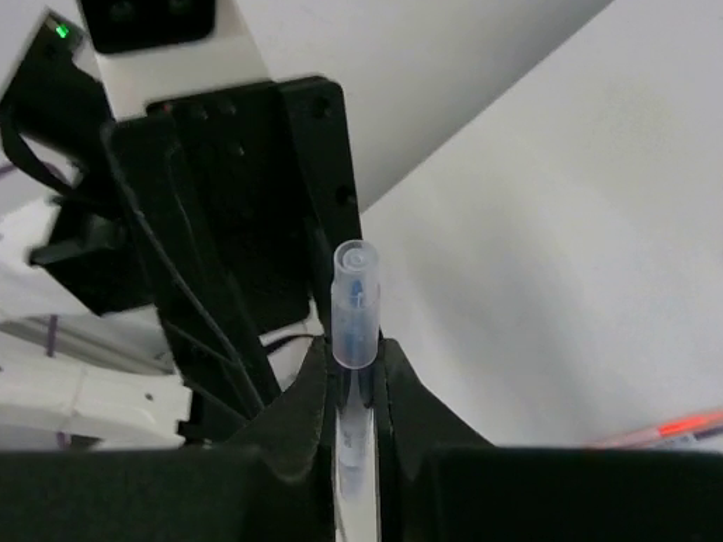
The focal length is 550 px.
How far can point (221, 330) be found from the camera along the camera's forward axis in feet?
0.577

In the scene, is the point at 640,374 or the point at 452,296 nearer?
the point at 640,374

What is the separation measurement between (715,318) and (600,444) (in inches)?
5.02

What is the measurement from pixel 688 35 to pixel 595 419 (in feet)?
1.271

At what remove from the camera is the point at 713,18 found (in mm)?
522

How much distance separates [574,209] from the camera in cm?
53.1

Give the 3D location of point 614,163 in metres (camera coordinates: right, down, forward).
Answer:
(0.242, -0.103, 0.524)

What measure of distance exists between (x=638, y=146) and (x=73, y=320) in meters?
0.797

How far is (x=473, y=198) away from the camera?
0.629 m

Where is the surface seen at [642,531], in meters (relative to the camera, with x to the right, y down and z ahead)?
(0.016, 0.015, 0.031)

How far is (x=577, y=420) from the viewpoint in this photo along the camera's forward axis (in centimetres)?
43.9

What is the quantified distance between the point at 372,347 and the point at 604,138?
1.659 feet

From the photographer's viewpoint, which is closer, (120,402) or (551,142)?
(120,402)

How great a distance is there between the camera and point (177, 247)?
0.586 ft

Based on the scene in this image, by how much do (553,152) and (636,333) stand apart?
22.6cm

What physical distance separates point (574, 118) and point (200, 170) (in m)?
0.496

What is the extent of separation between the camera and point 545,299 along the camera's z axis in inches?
20.01

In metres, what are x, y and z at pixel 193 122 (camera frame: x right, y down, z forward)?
(-0.057, -0.050, 0.188)

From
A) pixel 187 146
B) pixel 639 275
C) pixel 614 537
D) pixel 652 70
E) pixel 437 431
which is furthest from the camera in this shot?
pixel 652 70

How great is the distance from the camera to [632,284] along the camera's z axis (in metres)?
0.458

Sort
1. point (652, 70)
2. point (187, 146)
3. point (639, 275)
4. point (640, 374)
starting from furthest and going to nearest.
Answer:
1. point (652, 70)
2. point (639, 275)
3. point (640, 374)
4. point (187, 146)

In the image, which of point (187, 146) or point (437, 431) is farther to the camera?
point (187, 146)

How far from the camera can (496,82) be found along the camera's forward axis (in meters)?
0.764
